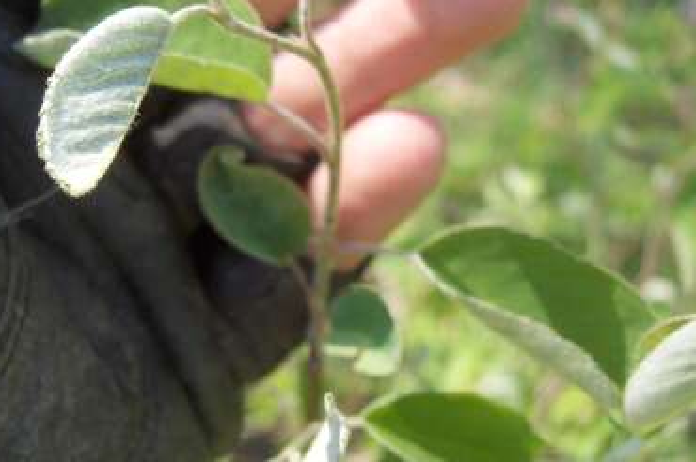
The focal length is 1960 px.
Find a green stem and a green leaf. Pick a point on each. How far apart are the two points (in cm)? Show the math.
Green stem: at (330, 201), depth ≈ 31.4 cm
Green leaf: at (544, 303), depth ≈ 30.3 cm
Offset in the image plane ≈ 3.6 cm
Depth offset = 31.4 - 30.3 = 1.1 cm
Straight-line distance = sqrt(offset in the image plane^2 + depth offset^2) = sqrt(3.6^2 + 1.1^2) = 3.8 cm
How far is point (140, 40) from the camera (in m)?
0.258
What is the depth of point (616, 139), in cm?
46.1
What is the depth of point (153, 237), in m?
0.356
